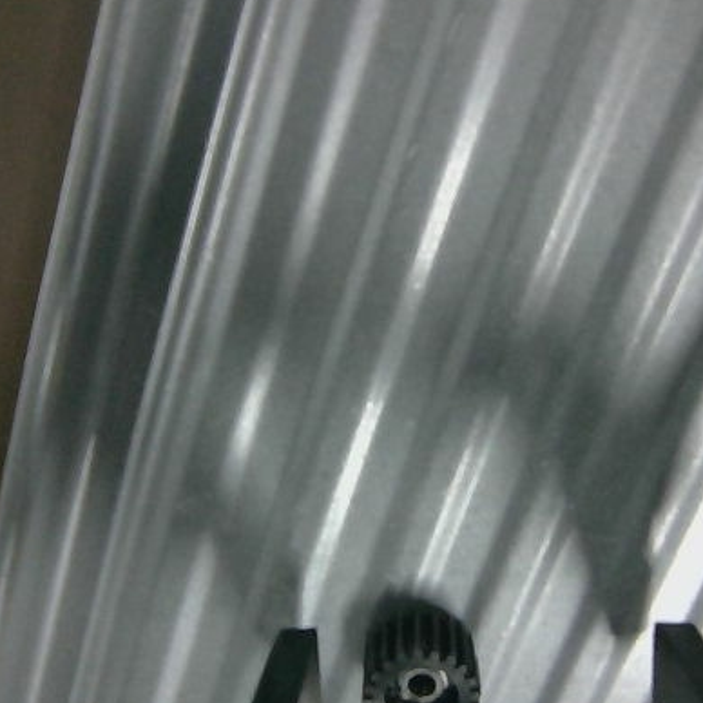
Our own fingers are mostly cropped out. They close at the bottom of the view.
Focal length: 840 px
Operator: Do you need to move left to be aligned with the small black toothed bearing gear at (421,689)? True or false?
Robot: True.
